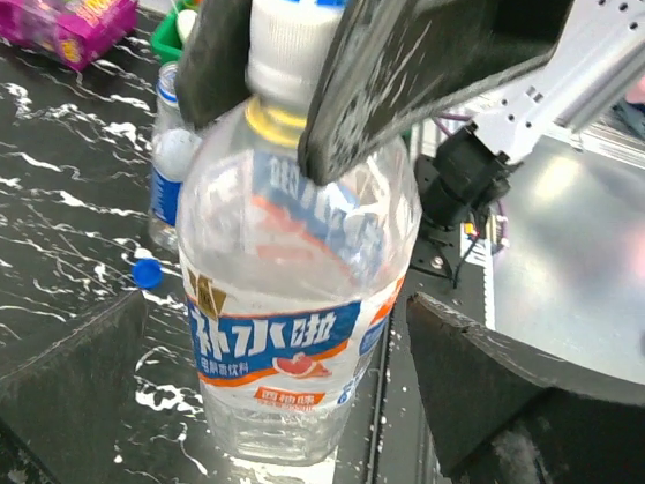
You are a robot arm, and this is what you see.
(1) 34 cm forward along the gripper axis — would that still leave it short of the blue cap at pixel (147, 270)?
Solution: no
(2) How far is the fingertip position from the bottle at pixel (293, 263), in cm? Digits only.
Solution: 4.2
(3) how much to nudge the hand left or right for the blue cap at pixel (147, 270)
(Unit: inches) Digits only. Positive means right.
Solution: -5.6
